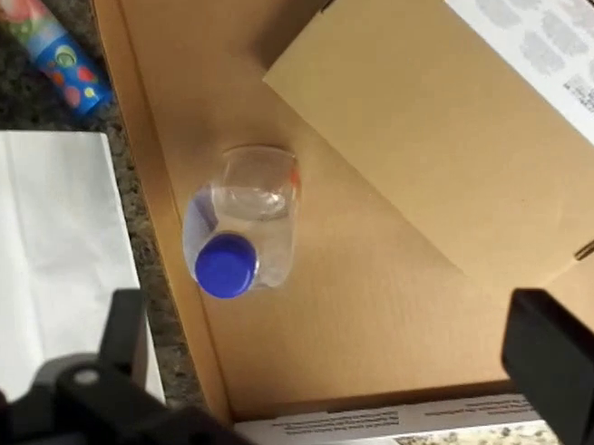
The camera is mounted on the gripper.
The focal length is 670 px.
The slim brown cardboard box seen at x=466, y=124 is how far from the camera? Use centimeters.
about 43.8 centimeters
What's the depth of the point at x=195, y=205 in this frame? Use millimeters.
about 376 millimeters
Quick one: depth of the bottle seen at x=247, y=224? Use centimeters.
about 36.1 centimeters
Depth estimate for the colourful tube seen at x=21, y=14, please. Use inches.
about 17.5 inches
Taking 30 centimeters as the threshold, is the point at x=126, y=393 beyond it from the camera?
no
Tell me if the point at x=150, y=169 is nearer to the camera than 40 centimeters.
no
